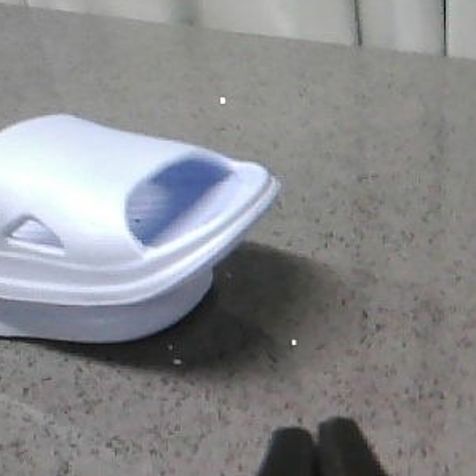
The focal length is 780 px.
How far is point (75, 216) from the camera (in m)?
0.300
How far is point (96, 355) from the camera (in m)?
0.358
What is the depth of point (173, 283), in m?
0.290
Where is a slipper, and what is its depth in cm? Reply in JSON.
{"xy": [79, 230], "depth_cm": 29.9}
